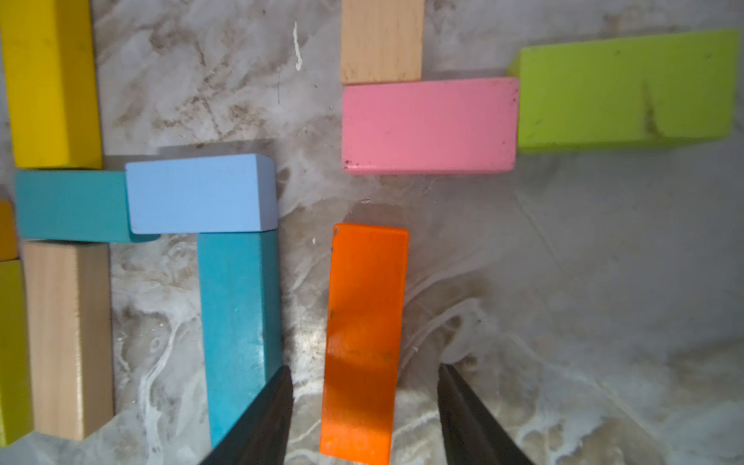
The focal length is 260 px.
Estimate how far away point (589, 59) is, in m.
0.08
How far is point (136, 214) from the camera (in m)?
0.11
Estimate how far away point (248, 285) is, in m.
0.11
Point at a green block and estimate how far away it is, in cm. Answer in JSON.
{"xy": [624, 90], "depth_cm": 8.3}
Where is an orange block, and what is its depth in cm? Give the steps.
Pixel: (364, 322)
Edges: (326, 341), (399, 347)
Apparent size = sqrt((399 - 326)^2 + (347 - 341)^2) = 73 px
Physical size: about 2.9 cm
Depth = focal length * physical size / apparent size = 260 * 2.9 / 73 = 10.3 cm
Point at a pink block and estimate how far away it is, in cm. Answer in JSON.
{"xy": [428, 127], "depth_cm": 9.1}
